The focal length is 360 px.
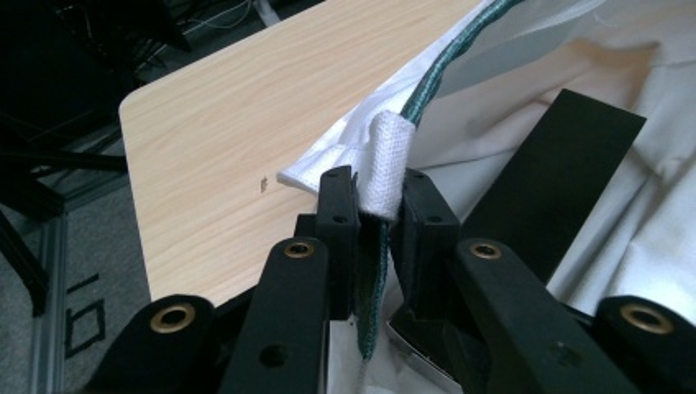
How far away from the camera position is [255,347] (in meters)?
0.051

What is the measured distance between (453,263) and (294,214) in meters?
0.215

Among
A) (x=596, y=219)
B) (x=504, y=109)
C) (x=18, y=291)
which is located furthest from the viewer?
(x=18, y=291)

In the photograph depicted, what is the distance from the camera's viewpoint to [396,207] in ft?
0.307

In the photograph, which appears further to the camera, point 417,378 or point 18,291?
point 18,291

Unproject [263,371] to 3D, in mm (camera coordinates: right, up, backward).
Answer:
(-11, -23, -47)

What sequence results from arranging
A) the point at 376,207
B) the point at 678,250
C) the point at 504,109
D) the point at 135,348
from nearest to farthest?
the point at 135,348 < the point at 376,207 < the point at 678,250 < the point at 504,109

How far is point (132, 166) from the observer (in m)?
0.344

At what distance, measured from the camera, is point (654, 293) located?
0.188 metres

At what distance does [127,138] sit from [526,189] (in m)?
0.375

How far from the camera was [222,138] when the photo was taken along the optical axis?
0.340 m

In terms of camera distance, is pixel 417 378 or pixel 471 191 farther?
pixel 471 191

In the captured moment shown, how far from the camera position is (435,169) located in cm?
26.2

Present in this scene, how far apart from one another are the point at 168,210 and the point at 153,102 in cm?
15.7

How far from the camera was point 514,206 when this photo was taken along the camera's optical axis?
187 millimetres

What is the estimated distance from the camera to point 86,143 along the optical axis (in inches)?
52.57

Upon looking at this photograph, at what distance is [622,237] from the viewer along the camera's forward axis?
208 mm

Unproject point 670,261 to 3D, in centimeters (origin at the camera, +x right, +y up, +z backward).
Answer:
(17.6, -3.5, -19.3)

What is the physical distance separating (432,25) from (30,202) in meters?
1.334

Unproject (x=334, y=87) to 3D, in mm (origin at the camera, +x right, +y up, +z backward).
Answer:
(-13, 107, -350)

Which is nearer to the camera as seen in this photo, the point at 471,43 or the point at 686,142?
the point at 471,43

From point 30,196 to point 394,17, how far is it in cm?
128.6

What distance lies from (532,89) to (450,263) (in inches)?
8.95
